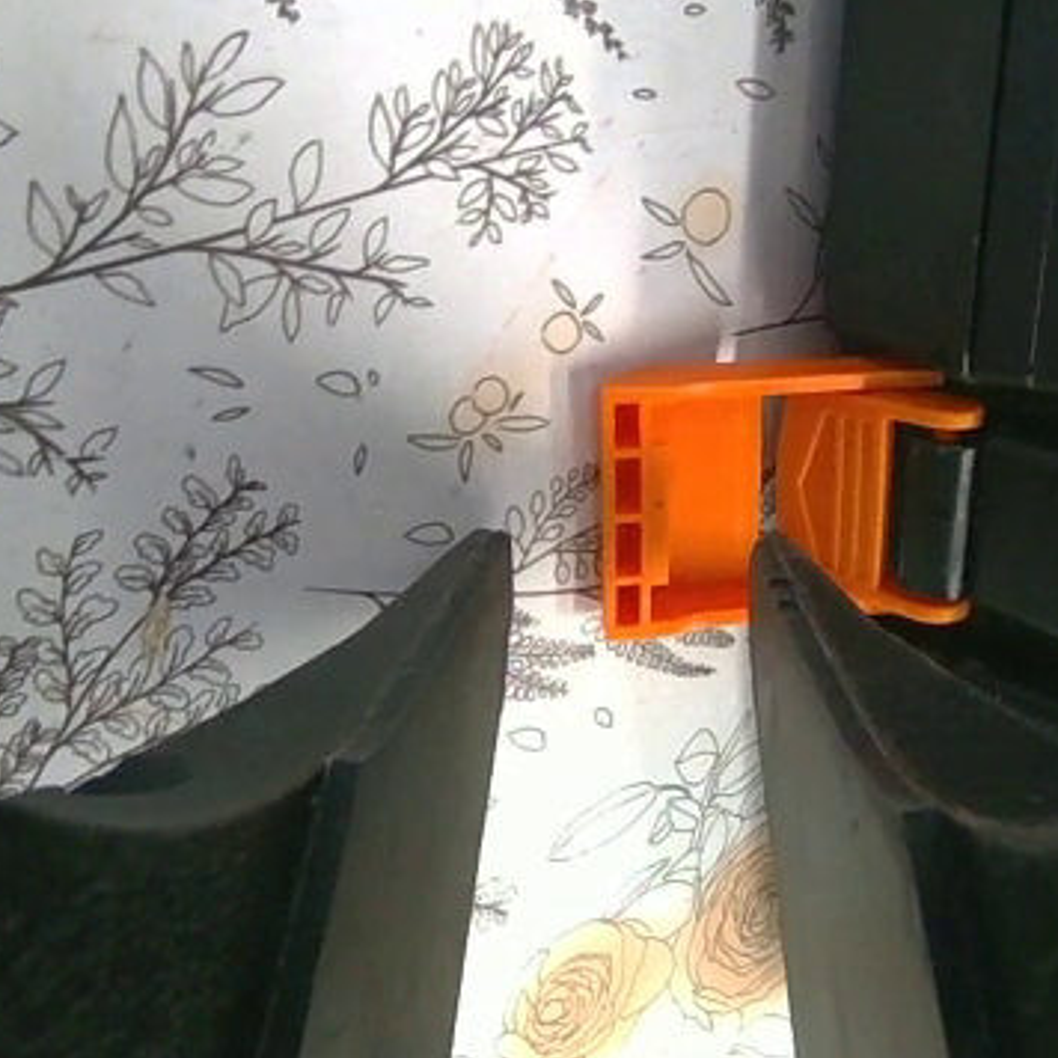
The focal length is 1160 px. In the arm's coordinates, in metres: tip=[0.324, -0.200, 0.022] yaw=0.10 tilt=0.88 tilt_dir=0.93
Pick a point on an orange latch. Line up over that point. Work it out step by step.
Orange latch: at (682, 426)
Going straight down, the gripper lands at: (573, 530)
Offset right in the picture ≈ 0.014 m
Offset up in the picture ≈ 0.014 m
Picture right, in the arm's axes = (cos(yaw), sin(yaw)) = (cos(0.10), sin(0.10)) = (0.995, 0.100)
Picture up, in the arm's axes = (-sin(yaw), cos(yaw)) = (-0.100, 0.995)
Move = offset right * picture right + offset up * picture up = 0.014 * (0.995, 0.100) + 0.014 * (-0.100, 0.995) = (0.013, 0.015) m
Target = tip + move = (0.324, -0.200) + (0.013, 0.015) = (0.337, -0.185) m
Length of the move = sqrt(0.013^2 + 0.015^2) = 0.01985 m
Lined up before moving (within 0.02 m)? 0.01985 < 0.02, so yes
